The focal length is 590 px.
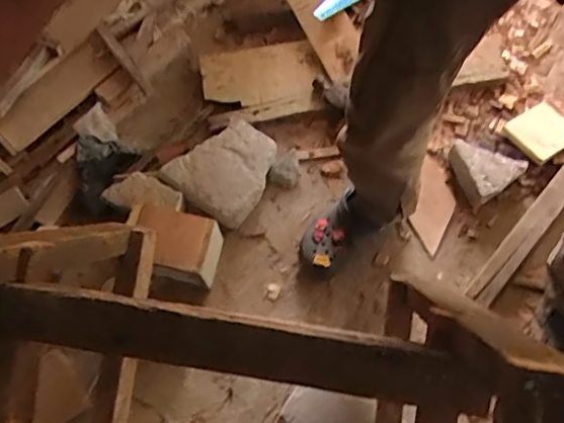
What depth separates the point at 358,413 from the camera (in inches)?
38.19

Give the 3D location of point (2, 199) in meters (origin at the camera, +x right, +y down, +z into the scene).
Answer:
(-0.561, -0.023, 1.199)

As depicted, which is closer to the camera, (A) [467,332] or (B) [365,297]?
(A) [467,332]

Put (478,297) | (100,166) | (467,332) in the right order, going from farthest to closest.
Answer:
(100,166) > (478,297) > (467,332)

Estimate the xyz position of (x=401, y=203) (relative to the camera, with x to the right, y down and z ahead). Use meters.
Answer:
(0.206, -0.013, 1.015)

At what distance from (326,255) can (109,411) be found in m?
0.461

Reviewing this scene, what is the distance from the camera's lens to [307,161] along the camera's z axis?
1229 millimetres

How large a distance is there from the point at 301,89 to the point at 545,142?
1.714 feet

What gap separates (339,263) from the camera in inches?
44.49

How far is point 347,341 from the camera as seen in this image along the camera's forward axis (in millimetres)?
596

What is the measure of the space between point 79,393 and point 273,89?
0.713m

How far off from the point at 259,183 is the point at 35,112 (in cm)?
49.0

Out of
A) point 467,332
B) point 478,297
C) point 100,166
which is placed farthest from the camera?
point 100,166

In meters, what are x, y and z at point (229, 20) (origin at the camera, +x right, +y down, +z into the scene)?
(-0.123, -0.445, 1.380)

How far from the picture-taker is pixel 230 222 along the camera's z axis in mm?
1162

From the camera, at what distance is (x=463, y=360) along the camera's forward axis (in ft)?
1.800

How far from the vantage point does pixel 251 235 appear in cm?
117.9

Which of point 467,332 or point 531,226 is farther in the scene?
point 531,226

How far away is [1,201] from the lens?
3.929 ft

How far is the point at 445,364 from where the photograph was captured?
1.831 ft

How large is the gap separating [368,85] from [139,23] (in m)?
0.770

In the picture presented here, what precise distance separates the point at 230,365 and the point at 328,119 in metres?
0.756

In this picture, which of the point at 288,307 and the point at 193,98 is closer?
the point at 288,307
